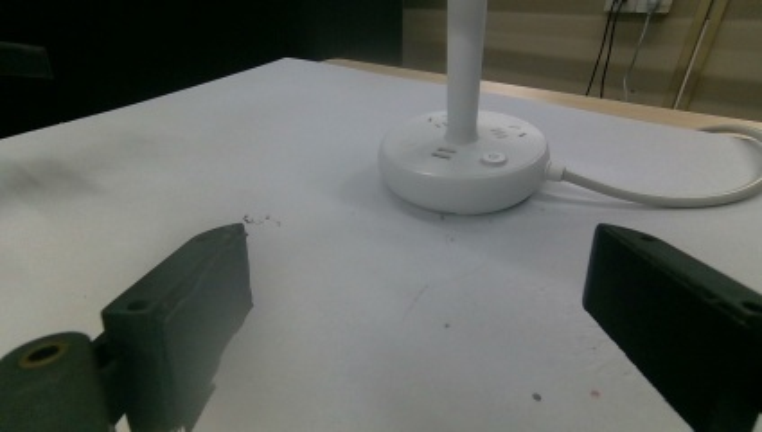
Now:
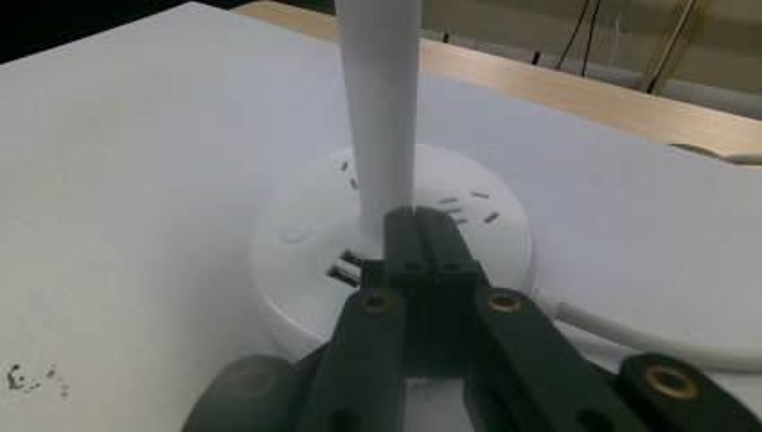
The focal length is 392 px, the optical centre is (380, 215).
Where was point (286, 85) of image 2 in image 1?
[371, 99]
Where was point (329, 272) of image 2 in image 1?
[432, 155]
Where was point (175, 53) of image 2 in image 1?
[286, 84]
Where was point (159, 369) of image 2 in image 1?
[330, 215]
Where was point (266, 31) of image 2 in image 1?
[349, 72]
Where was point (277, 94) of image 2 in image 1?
[366, 103]
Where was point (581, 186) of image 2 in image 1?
[581, 140]
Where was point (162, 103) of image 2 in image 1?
[287, 109]
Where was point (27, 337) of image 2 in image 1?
[247, 205]
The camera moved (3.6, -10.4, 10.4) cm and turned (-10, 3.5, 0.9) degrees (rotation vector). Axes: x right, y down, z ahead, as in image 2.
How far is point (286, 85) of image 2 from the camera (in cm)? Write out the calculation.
Match in image 1: (371, 99)
Lens distortion: small
Without the rotation = (371, 99) rotated by (10, -3.5, -0.9) degrees = (343, 19)
Parallax in y = 19 - 85 = -66 px
Pixels from centre = 19 - 215 = -196 px
Depth = (focal length * move down - pixels from centre * move ahead) / parallax = (392 * (-10.4) - (-196) * 10.4) / (-66) = (-4076.8 - (-2038.4)) / (-66) = -2038.4 / (-66) = 30.9 cm
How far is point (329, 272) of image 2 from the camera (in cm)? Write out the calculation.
Match in image 1: (432, 155)
Lens distortion: small
Without the rotation = (432, 155) rotated by (10, -3.5, -0.9) degrees = (408, 82)
Parallax in y = 82 - 272 = -190 px
Pixels from centre = 82 - 215 = -133 px
Depth = (focal length * move down - pixels from centre * move ahead) / parallax = (392 * (-10.4) - (-133) * 10.4) / (-190) = (-4076.8 - (-1383.2)) / (-190) = -2693.6 / (-190) = 14.2 cm
